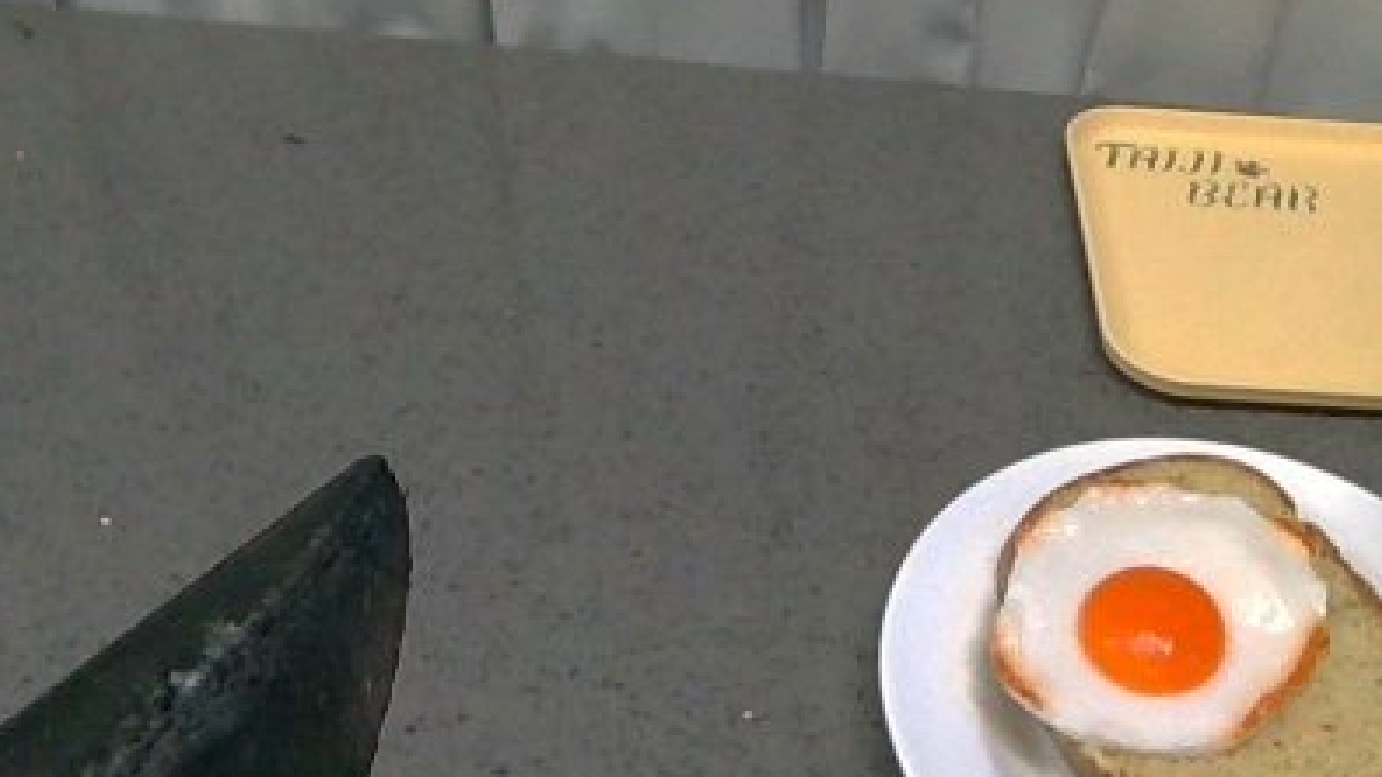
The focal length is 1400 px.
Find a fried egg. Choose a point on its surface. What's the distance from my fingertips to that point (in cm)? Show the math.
Where the fingertips would meet: pixel (993, 509), depth: about 10.2 cm
Fried egg: pixel (1159, 617), depth: about 37.8 cm
Ahead = object depth - fingertip depth = 37.8 - 10.2 = 27.6 cm
Right of the fingertips: about 7.3 cm
Down from the fingertips: about 8.0 cm
Distance = sqrt(ahead^2 + right^2 + down^2) = sqrt(27.6^2 + 7.3^2 + 8.0^2) = 29.6 cm
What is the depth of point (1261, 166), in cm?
70.7
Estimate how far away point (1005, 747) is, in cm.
38.2
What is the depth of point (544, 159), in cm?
67.8
